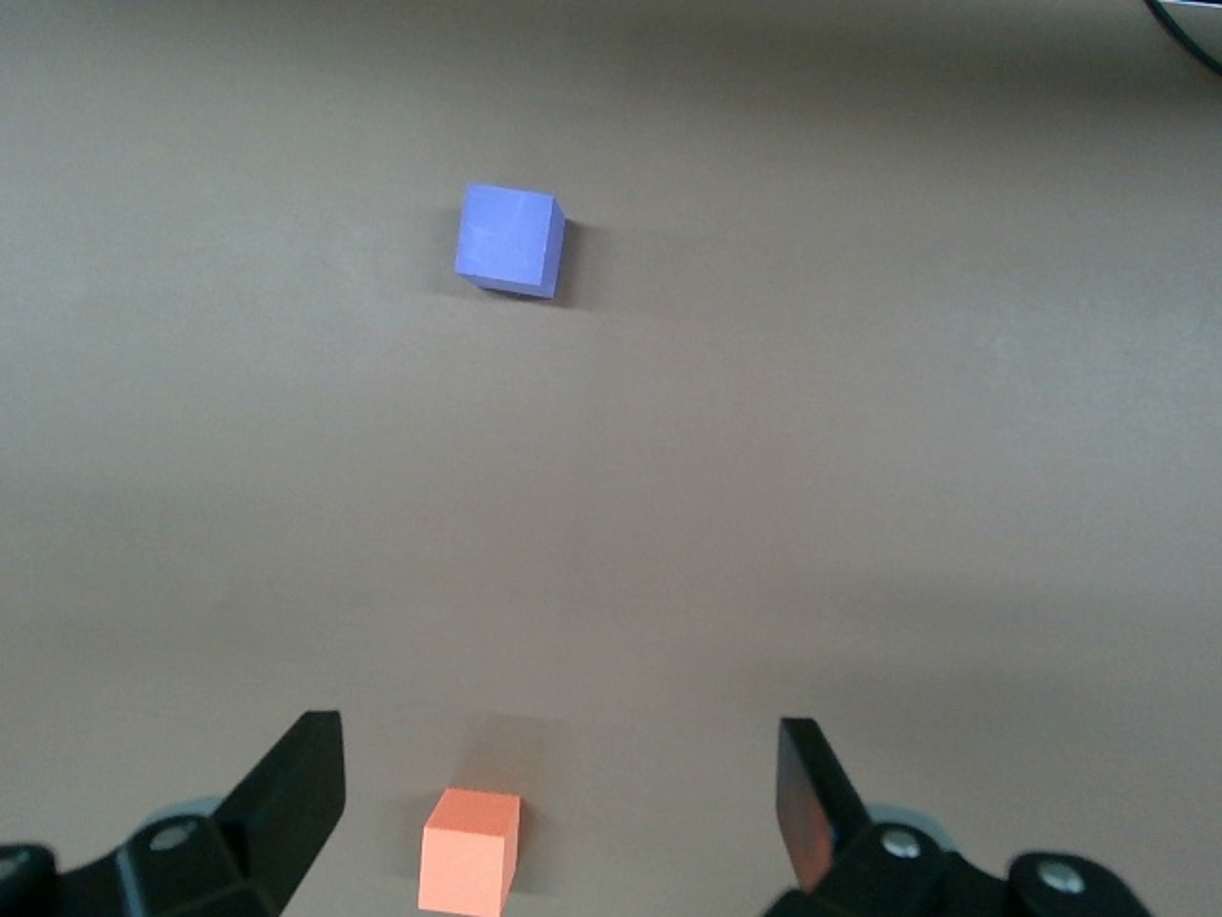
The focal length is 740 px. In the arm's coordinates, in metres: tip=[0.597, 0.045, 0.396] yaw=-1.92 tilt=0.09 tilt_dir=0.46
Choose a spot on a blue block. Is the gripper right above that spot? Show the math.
Blue block: pixel (510, 230)
Where the gripper would land: (631, 512)
Gap right in the picture ≈ -0.075 m
Gap up in the picture ≈ 0.195 m
Picture right, in the arm's axes = (cos(yaw), sin(yaw)) = (cos(-1.92), sin(-1.92)) = (-0.342, -0.940)
Picture up, in the arm's axes = (-sin(yaw), cos(yaw)) = (0.940, -0.342)
Move = gap right × picture right + gap up × picture up = -0.075 × (-0.342, -0.940) + 0.195 × (0.940, -0.342) = (0.209, 0.004) m
Goal = tip + move = (0.597, 0.045) + (0.209, 0.004) = (0.806, 0.049) m
Distance to move = √(0.209² + 0.004²) = 0.209 m
Lined up (within 0.02 m)? 0.209 ≥ 0.02, so no
